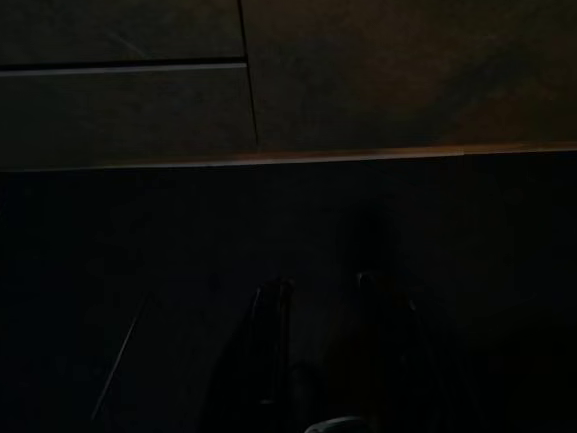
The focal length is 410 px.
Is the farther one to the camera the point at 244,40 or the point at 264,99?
the point at 264,99

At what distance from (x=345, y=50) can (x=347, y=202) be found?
36.4cm

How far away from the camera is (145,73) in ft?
1.366

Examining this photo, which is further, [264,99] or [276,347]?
[264,99]

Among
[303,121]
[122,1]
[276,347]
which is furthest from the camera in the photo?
[303,121]

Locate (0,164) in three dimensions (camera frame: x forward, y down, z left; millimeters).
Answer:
(664, -85, 471)

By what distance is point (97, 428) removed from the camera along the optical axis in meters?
0.636

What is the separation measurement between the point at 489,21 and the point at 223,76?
0.266 metres

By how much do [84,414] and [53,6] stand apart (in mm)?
591

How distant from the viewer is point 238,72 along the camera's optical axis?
424mm

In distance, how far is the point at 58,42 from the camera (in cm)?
36.4

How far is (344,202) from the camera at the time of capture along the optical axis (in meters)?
0.726

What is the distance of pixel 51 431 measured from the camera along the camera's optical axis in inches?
25.05

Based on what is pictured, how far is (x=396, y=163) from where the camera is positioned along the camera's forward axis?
0.744m

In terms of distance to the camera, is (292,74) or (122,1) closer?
(122,1)

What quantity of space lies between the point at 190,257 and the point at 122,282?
0.121 meters

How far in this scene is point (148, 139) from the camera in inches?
22.81

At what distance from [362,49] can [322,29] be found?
0.171 feet

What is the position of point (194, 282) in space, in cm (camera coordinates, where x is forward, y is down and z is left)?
(69.4, 11.2, 16.1)

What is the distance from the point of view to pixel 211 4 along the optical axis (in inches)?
12.94

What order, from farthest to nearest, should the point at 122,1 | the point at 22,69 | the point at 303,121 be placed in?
the point at 303,121 > the point at 22,69 > the point at 122,1

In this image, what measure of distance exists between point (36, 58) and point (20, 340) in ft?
1.641

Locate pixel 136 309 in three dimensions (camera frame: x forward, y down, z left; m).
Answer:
(0.683, 0.156, 0.255)
